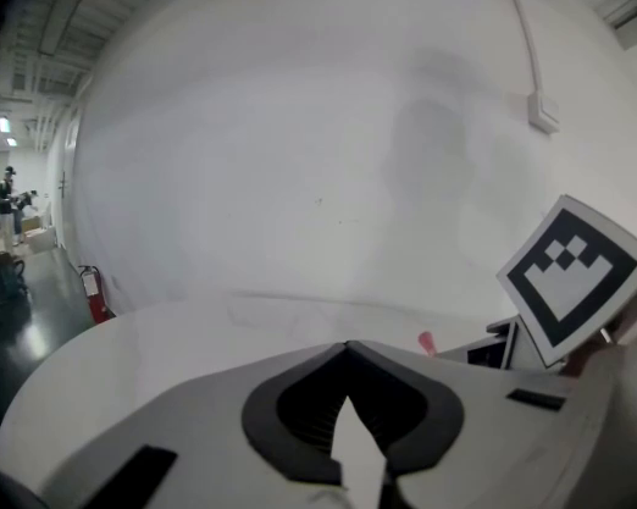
(1) What's the distance to the wall seen at <422, 154> from the camera position (millimeters)?
Solution: 319
(2) Please determine how far apart the point at <319, 100> and the wall seen at <422, 154> are. Give it in millimeters.
Solution: 250
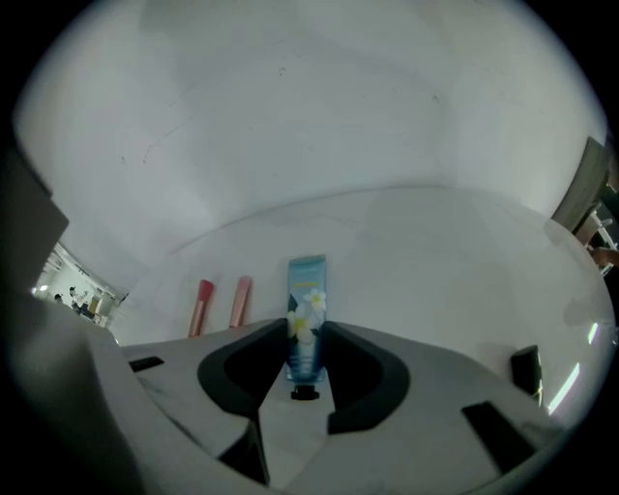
(3) What's the distance to the point at <285, 224> from the camera position (millimeters)?
Solution: 191
(4) Please determine how far apart the oval marble table seen at <436, 251> and the point at <179, 297> are. Give it in millimeters.
Solution: 315
